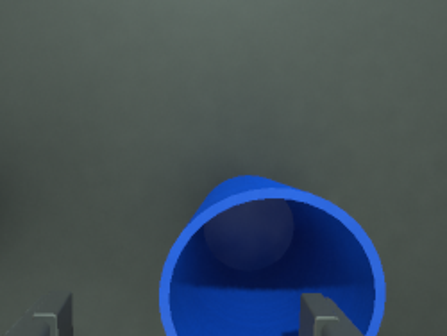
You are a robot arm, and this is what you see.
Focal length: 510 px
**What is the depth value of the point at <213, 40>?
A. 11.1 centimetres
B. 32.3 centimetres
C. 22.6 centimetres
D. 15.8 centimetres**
C. 22.6 centimetres

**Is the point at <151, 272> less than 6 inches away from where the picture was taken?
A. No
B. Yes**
A. No

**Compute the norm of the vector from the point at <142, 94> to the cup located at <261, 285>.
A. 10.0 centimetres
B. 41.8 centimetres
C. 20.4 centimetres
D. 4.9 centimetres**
A. 10.0 centimetres

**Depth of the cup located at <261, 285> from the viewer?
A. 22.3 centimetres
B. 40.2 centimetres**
A. 22.3 centimetres

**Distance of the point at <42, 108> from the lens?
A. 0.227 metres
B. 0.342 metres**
A. 0.227 metres

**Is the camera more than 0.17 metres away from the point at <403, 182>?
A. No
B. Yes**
B. Yes

